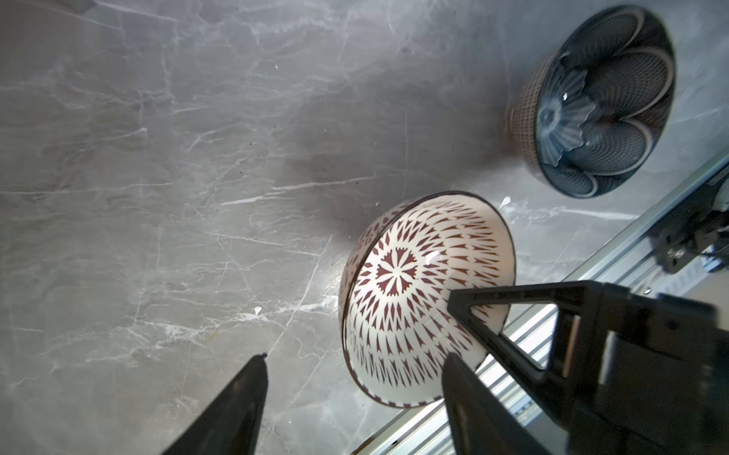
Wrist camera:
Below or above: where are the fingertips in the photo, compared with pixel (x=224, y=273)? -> The fingertips appear below pixel (x=224, y=273) in the photo.
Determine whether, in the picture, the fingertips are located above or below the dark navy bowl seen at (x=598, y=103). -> The fingertips appear below the dark navy bowl seen at (x=598, y=103) in the picture.
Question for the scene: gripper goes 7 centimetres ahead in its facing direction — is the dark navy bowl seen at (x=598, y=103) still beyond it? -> Yes
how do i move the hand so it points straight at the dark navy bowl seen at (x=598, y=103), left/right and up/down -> Translate 20.0 centimetres right and 7.6 centimetres up.
